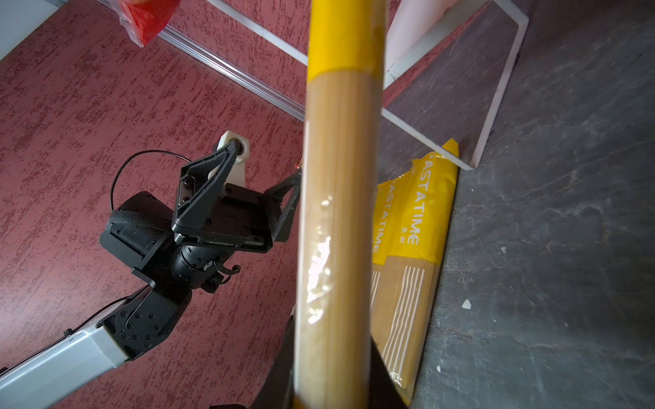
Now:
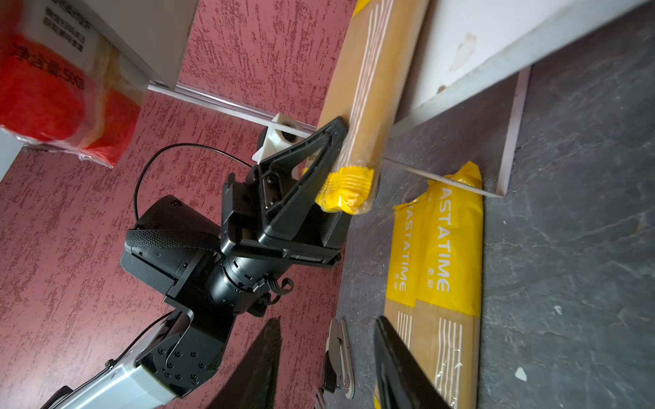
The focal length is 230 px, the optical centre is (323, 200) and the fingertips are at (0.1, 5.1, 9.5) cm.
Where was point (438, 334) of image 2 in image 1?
[402, 279]
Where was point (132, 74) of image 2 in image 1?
out of view
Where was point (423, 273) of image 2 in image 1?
[397, 233]
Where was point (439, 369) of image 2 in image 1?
[399, 306]
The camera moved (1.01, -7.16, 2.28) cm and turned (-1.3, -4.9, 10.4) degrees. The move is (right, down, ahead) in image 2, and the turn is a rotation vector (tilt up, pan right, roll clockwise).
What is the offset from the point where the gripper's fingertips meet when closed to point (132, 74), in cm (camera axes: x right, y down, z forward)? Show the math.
Same point in image 1: out of view, so can't triangulate
Estimated depth ≈ 15.5 cm
Right of the camera ≈ -12.9 cm
Down from the camera ≈ -7.9 cm
Offset = (right, down, depth) - fingertips = (-12.9, -7.9, 15.5) - (0.1, 5.1, 9.5) = (-13.0, -13.0, 6.0) cm
If I closed now, would that point be between the fingertips? no
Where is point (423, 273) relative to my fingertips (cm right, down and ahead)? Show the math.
Same point in image 1: (397, 233)
Lens distortion: small
Without the rotation = (397, 233) rotated by (1.3, 4.9, -10.4) degrees = (424, 213)
Disparity in y = 213 - 273 = -60 px
Pixels from centre = 213 - 200 = 13 px
Depth = (focal length · move down - pixels from centre · move ahead) / disparity = (230 · (-7.16) - 13 · 2.28) / (-60) = (-1646.8 - 29.64) / (-60) = -1676.44 / (-60) = 27.9 cm
Right of the camera ≈ 12.3 cm
Down from the camera ≈ 8.3 cm
Offset = (right, down, depth) - fingertips = (12.3, 8.3, 27.9) - (0.1, 5.1, 9.5) = (12.2, 3.2, 18.4) cm
If I closed now, would that point be between the fingertips? no
